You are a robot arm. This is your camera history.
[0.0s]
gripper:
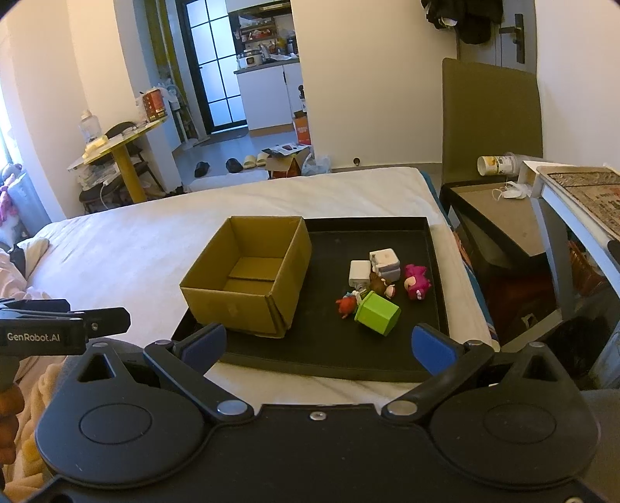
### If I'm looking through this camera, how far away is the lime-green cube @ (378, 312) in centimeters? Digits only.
37.9

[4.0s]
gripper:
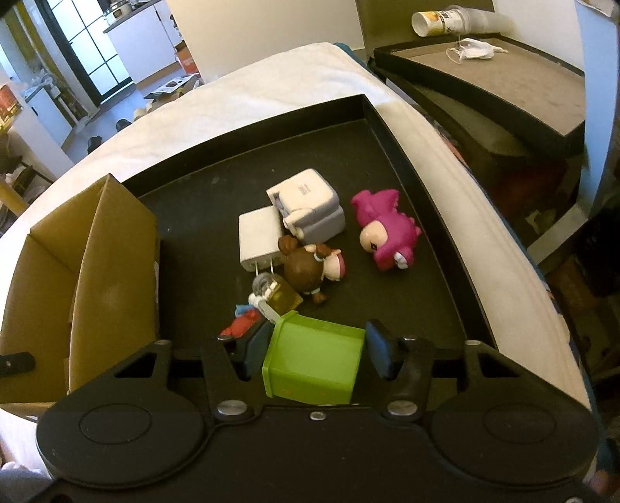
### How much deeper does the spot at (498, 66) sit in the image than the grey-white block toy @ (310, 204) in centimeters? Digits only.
17.3

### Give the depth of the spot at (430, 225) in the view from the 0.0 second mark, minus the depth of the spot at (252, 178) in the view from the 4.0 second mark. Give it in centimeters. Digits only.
27.6

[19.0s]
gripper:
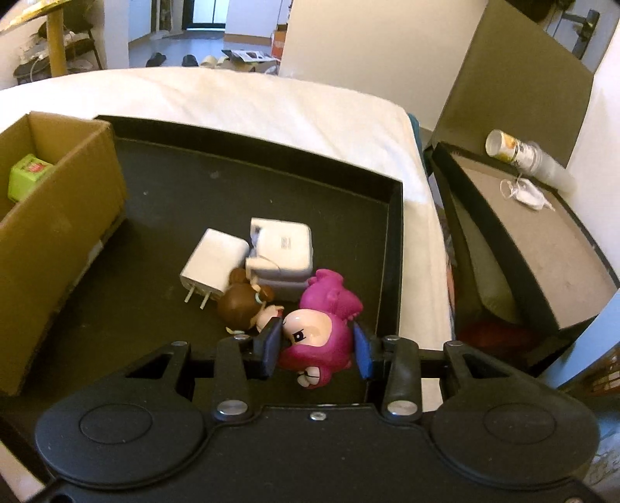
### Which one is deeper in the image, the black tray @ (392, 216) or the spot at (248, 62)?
spot at (248, 62)

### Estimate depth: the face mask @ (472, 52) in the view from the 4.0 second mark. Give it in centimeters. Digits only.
38.7

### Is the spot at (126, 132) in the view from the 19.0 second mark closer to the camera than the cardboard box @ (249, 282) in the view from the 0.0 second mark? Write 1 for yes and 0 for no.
1

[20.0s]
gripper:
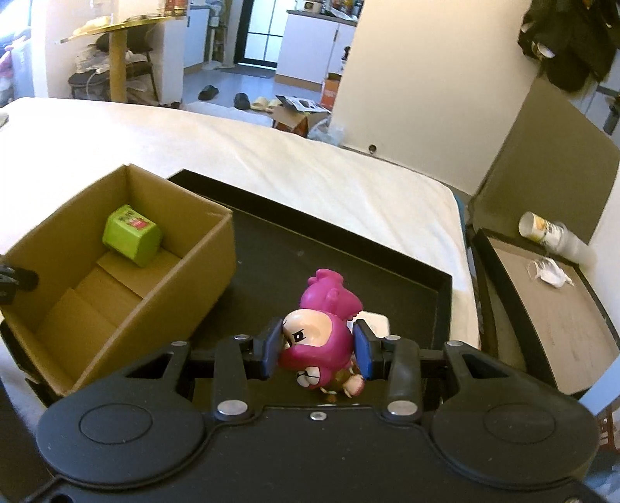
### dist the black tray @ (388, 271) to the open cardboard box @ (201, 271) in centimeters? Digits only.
23.3

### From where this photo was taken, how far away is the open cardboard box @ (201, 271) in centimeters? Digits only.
21.0

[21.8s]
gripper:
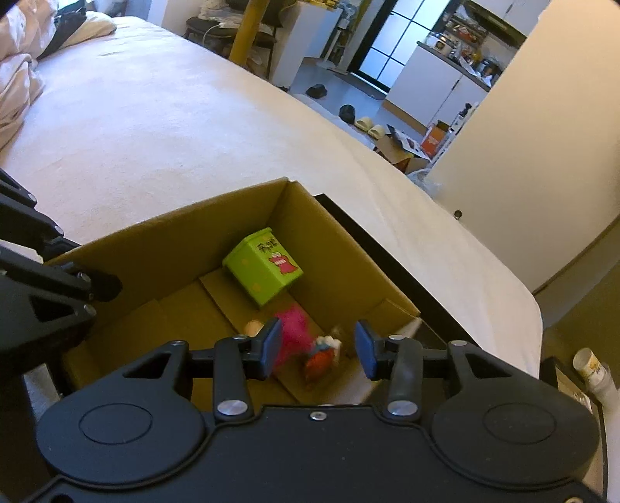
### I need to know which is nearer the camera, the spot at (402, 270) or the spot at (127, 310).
spot at (127, 310)

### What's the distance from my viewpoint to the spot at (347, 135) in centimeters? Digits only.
56.7

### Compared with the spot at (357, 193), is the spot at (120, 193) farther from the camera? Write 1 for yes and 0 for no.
0

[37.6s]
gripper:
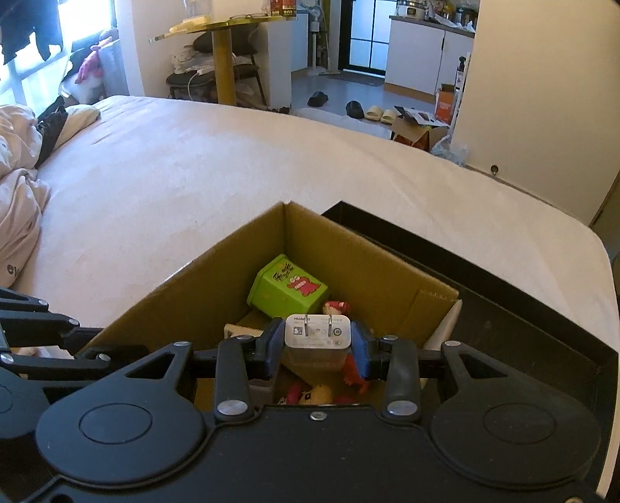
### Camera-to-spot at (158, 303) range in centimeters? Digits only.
15.8

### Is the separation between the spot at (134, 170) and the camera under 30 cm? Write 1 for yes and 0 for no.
0

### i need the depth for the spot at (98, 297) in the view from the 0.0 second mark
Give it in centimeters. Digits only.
55.6

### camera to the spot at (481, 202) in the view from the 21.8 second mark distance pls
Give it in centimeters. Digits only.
127.4

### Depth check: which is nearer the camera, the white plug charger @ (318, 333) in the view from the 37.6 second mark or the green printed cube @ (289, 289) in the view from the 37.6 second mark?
white plug charger

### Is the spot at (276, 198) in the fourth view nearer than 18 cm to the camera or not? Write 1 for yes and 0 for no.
0

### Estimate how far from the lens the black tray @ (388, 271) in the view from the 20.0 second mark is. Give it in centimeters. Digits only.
35.9

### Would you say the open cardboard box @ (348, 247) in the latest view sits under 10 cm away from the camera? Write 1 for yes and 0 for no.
0

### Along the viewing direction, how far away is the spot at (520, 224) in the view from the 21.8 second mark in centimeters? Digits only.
119.6

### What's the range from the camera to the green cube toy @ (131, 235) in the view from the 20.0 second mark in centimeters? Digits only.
24.2

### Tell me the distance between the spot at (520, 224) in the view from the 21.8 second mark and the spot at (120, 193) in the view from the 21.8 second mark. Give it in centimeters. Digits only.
155.7

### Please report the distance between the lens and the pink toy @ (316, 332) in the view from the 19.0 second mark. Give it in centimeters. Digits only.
12.7

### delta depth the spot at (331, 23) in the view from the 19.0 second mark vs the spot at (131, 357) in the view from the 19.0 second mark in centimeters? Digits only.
85.5

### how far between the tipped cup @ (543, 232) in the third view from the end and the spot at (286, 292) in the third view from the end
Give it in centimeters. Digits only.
58.3

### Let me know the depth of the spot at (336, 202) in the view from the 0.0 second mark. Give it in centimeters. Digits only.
70.7

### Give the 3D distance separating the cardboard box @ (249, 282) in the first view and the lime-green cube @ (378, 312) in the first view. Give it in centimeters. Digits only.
24.7

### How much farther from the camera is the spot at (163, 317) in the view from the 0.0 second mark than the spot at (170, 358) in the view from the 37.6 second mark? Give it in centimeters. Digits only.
40.3

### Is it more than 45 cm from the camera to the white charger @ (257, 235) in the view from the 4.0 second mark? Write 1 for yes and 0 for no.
0

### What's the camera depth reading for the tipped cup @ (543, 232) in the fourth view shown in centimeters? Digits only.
50.5

